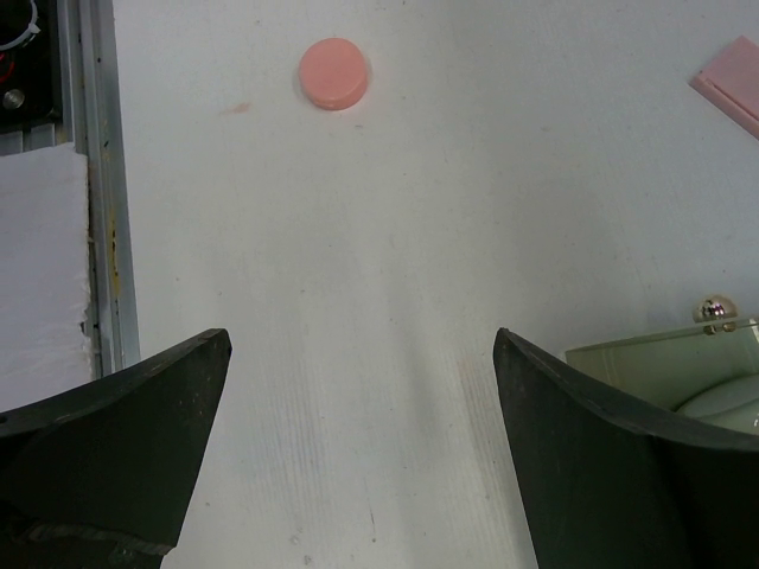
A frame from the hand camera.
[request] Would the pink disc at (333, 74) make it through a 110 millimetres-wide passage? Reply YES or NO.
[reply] YES.
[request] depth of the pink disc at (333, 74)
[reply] Roughly 38 centimetres.
